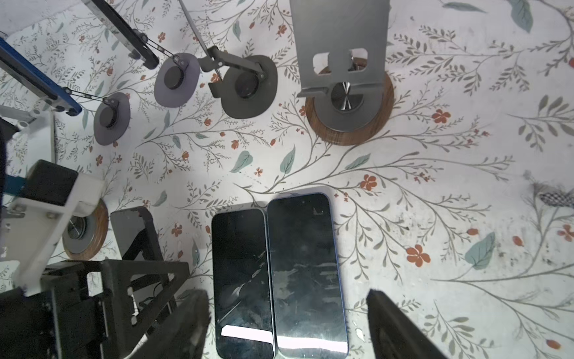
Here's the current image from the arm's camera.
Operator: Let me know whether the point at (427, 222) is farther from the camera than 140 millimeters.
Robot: yep
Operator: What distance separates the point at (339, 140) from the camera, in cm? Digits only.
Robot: 23.9
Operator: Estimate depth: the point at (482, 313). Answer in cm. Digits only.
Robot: 18.5
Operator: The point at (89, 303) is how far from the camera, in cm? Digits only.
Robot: 15.9
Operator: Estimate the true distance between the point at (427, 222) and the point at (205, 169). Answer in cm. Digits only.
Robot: 26.1
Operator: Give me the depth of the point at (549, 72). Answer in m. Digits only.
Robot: 0.194
